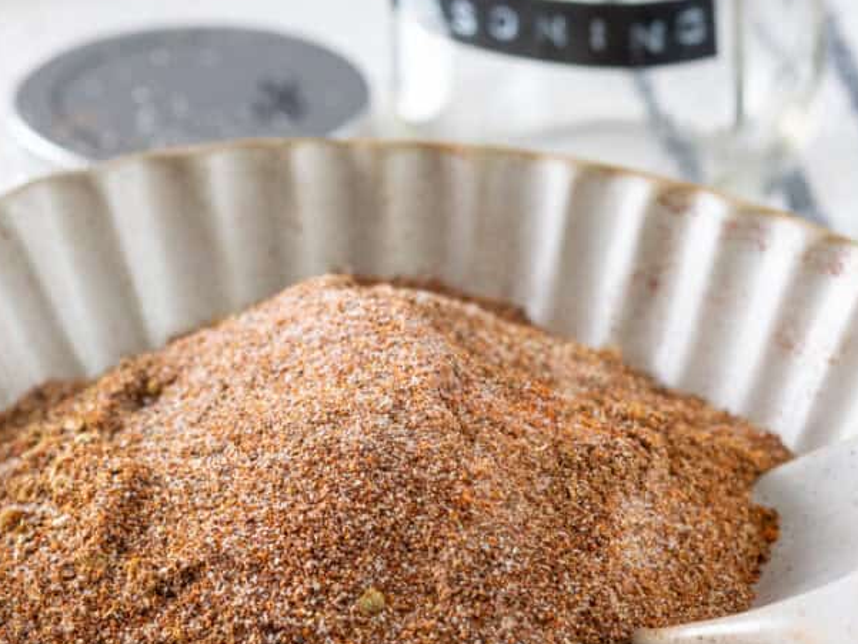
<question>Which is closer to the camera if you compare the silver lid at (186,93) and point (470,389)?</question>
<answer>Point (470,389), I think.</answer>
<question>Straight-line distance, the jar label at (567,23) to the silver lid at (186,93)?</question>
<answer>Just about 0.057 metres.</answer>
<question>Tell me the distance between point (337,637) and point (590,521).</question>
<answer>~0.030 metres</answer>
<question>If you measured straight from point (855,624) to point (470,389) with a ruler, what would you get?</question>
<answer>My estimate is 0.054 metres.</answer>
<question>What is the depth value of the jar label at (567,23)?</question>
<answer>The camera is 0.369 metres from the jar label at (567,23).</answer>
<question>For this image, determine the depth of point (590,521).</question>
<answer>Maybe 0.289 metres.</answer>
